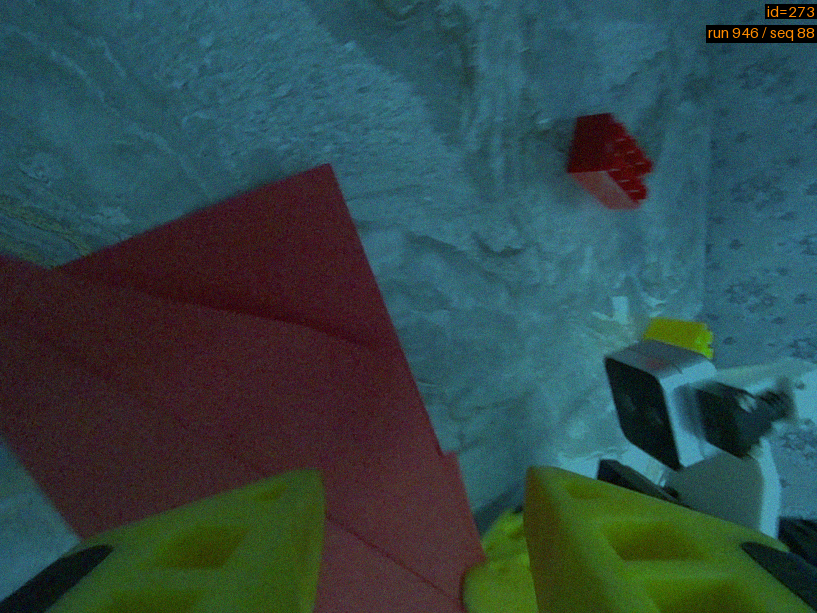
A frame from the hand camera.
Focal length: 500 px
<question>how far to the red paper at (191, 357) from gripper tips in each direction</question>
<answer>left: 57 millimeters, up: 7 millimeters, forward: 37 millimeters</answer>
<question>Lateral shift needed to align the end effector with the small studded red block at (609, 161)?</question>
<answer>right: 96 millimeters</answer>
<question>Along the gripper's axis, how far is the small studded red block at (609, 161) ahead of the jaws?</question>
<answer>approximately 194 millimeters</answer>
